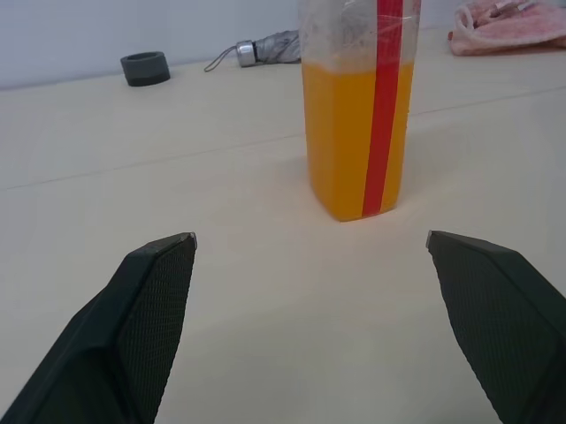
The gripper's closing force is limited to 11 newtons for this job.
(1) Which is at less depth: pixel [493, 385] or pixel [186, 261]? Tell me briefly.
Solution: I'd say pixel [493, 385].
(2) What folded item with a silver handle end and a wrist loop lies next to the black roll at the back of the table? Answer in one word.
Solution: Umbrella
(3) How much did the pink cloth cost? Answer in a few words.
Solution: Can't tell from the photo.
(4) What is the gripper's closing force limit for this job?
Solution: The closing force limit is 11 newtons.
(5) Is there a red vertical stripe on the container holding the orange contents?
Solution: Yes, a red stripe runs down the container.
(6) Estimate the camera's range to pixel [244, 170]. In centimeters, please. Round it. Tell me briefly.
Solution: Estimated at 26 cm.
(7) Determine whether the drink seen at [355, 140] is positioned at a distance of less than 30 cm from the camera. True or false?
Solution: True.
